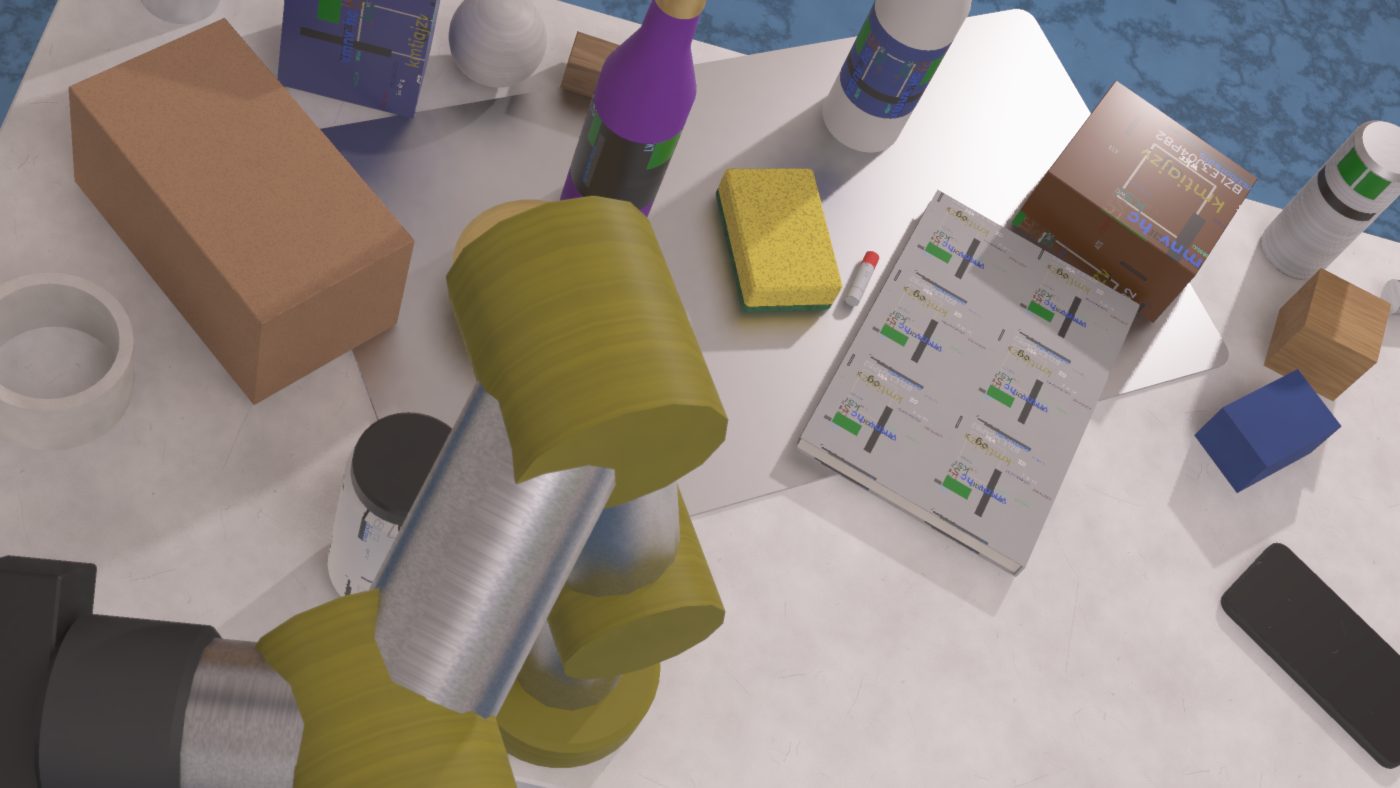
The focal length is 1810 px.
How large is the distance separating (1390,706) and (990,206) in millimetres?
437

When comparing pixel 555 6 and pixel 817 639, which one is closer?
pixel 817 639

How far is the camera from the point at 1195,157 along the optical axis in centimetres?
130.2

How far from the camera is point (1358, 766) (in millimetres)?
1166

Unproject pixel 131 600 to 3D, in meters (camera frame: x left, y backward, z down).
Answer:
(0.318, -1.015, 0.116)

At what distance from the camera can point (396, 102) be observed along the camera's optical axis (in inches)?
47.64

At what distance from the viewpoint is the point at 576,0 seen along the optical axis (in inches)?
87.24

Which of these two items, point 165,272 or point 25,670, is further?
point 165,272

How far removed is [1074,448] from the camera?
120.9 cm

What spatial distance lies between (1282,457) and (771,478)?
353 mm

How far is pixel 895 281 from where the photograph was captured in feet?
4.069

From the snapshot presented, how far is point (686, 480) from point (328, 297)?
25.2 cm

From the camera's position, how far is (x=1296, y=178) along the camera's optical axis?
2.382 meters

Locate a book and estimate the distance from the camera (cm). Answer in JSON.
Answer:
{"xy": [971, 382], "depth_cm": 121.5}

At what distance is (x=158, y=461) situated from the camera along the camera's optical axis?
1.060m

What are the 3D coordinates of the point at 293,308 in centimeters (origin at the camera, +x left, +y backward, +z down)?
(22.9, -102.2, -4.8)

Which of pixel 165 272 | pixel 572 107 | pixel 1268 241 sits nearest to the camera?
pixel 165 272

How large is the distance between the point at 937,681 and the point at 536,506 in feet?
1.684
